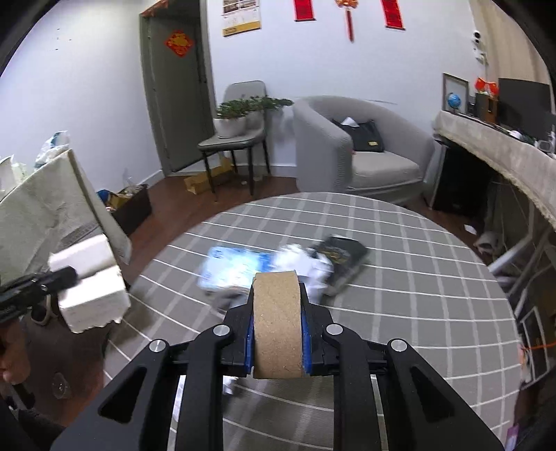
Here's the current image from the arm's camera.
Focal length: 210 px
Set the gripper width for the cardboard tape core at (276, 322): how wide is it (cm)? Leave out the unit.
2.0
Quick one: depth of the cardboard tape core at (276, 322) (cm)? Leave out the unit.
8.6
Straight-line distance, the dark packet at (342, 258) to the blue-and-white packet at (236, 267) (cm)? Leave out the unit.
11.2
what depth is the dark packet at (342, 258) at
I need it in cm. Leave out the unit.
21.2
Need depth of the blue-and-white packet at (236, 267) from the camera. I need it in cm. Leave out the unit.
22.0
